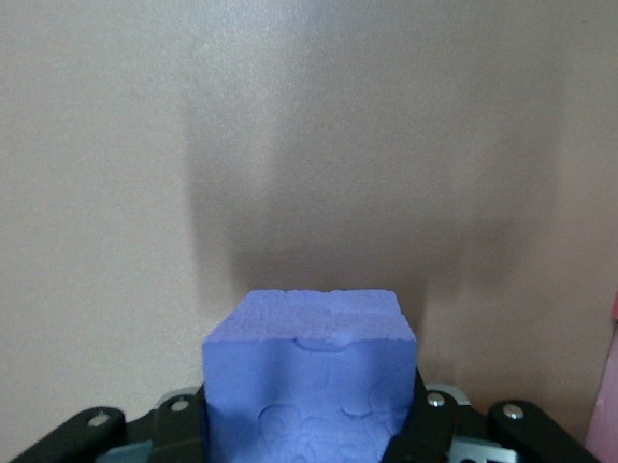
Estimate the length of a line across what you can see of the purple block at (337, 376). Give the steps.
True size ≈ 5.4 cm
Endpoints: (204, 376), (414, 376)
Size in the image = 414 - 204 = 210 px
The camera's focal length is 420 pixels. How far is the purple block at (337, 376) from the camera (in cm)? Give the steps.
Distance from the camera = focal length · true size / size in the image = 420 · 5.4 / 210 = 10.8 cm
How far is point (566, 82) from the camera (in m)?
0.16
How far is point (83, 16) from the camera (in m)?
0.15
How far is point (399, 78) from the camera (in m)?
0.16
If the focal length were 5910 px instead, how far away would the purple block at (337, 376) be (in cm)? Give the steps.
Distance from the camera = focal length · true size / size in the image = 5910 · 5.4 / 210 = 152.0 cm
